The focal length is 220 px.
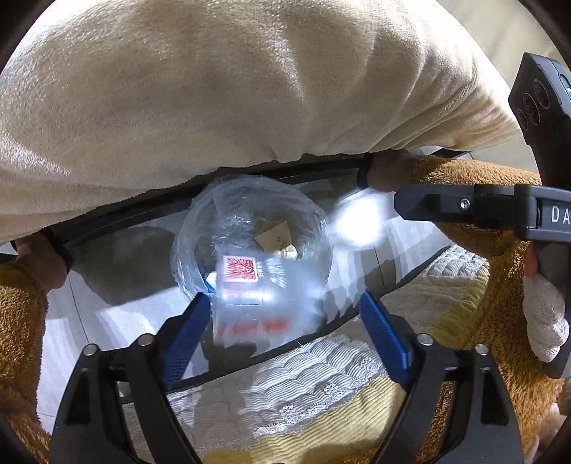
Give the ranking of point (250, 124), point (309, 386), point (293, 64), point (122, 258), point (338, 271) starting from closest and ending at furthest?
point (293, 64)
point (250, 124)
point (309, 386)
point (122, 258)
point (338, 271)

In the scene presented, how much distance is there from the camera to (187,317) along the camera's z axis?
0.088 m

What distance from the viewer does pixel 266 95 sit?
8.9 centimetres

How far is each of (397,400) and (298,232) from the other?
0.332m

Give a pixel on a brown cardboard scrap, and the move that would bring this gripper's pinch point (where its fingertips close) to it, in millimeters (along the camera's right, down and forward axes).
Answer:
(275, 237), offset (-23, -35, 318)

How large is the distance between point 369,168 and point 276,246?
279 mm

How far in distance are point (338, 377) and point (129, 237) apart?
46.4cm

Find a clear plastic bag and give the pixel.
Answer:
[189, 246]

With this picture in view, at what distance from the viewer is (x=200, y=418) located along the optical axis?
0.196 meters

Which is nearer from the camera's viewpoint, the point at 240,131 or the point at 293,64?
the point at 293,64

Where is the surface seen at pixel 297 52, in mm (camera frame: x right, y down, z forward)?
(4, -78, 68)

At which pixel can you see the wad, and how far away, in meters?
(357, 221), 0.568 meters

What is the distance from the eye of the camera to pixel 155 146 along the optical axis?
0.095m

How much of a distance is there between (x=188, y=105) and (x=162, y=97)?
13mm

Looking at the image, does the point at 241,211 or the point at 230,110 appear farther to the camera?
the point at 241,211

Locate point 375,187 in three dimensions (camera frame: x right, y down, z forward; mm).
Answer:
(209, -119, 479)

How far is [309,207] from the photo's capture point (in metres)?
0.357

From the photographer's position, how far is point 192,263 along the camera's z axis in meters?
0.327

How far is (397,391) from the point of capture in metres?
0.186

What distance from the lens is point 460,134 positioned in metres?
0.203
